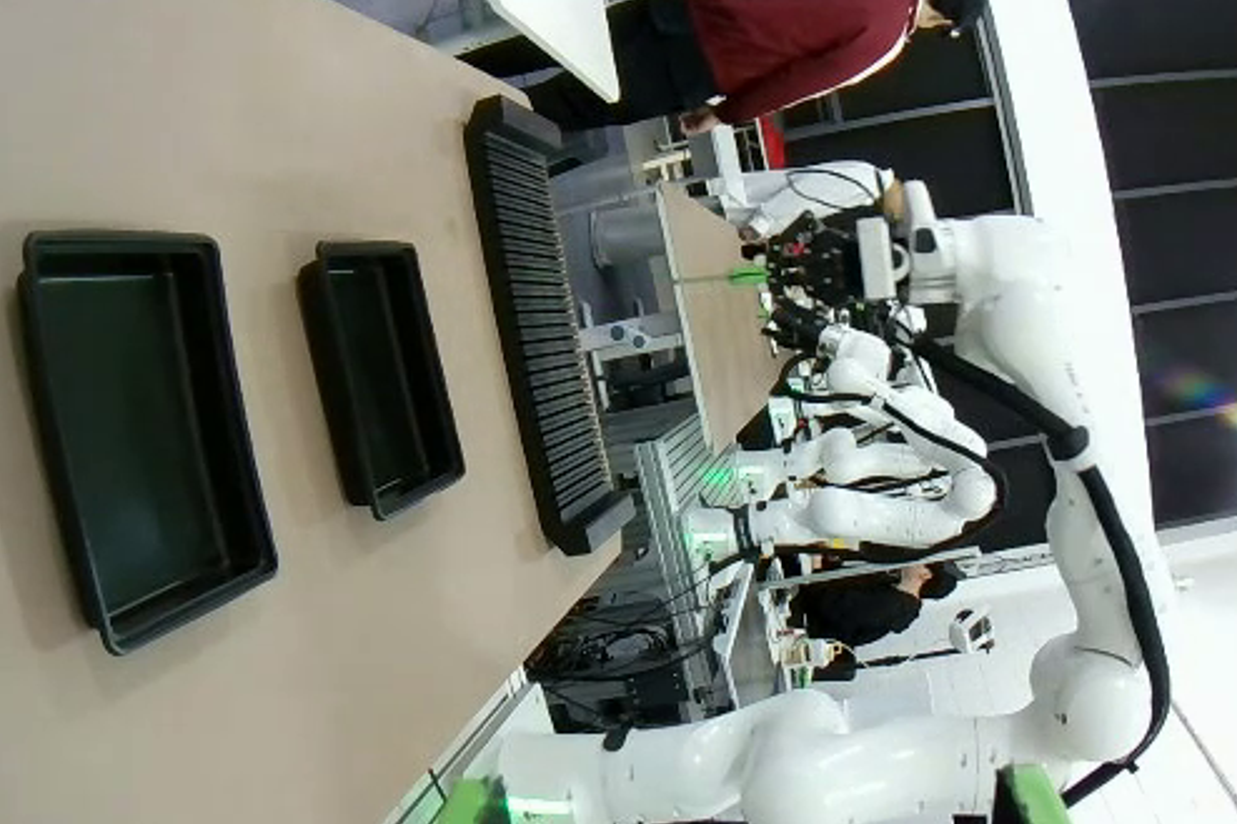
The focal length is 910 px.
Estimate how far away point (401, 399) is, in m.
0.688
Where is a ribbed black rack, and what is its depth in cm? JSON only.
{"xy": [512, 144], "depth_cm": 90.4}
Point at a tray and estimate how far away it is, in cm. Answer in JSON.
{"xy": [128, 329], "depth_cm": 39.1}
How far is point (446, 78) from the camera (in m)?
0.847
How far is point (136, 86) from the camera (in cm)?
42.0
